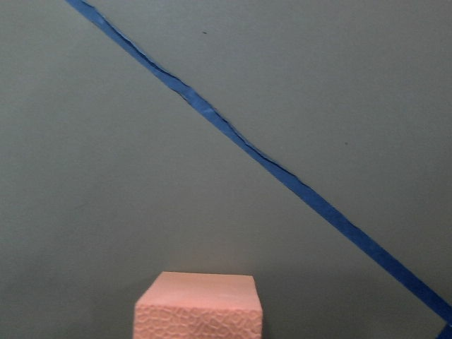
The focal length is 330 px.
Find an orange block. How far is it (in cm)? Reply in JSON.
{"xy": [198, 307], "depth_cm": 14.9}
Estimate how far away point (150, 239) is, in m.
0.216
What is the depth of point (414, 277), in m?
0.214
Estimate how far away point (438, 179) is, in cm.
21.9
